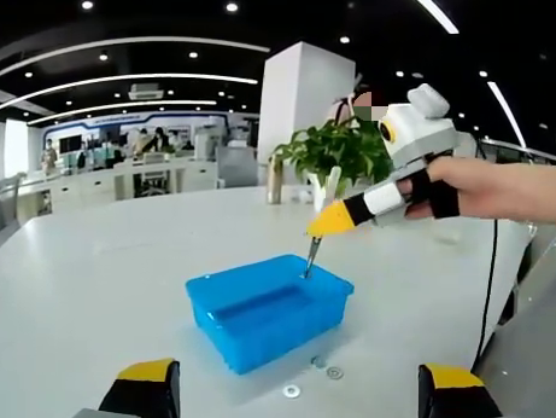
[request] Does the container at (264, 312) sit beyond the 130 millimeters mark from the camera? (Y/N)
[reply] Y
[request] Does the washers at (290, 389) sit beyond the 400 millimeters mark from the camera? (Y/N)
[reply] N
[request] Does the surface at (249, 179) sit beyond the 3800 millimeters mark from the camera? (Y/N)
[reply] N
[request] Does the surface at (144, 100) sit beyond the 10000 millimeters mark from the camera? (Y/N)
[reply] N
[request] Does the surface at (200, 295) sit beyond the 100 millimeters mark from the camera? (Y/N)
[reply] Y
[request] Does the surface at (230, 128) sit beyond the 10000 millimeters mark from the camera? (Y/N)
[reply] N
